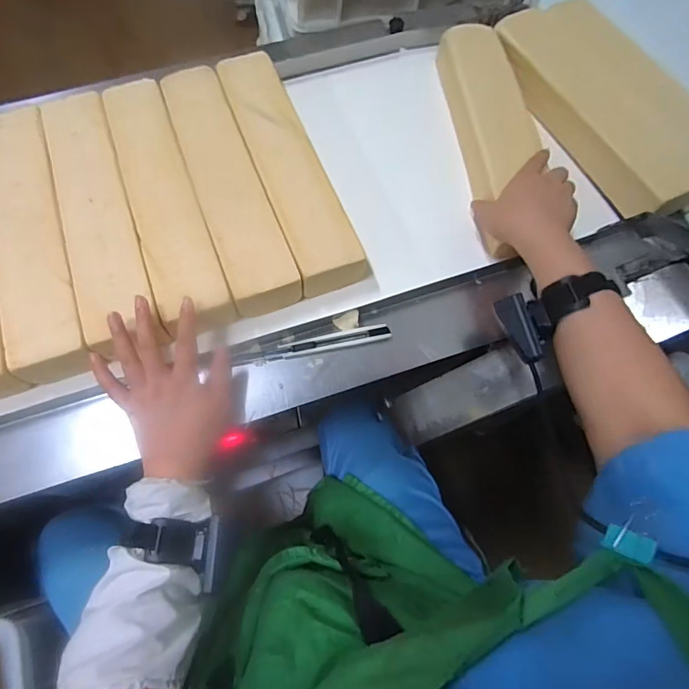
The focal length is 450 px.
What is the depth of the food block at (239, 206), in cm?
55.1
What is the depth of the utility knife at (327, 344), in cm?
50.2
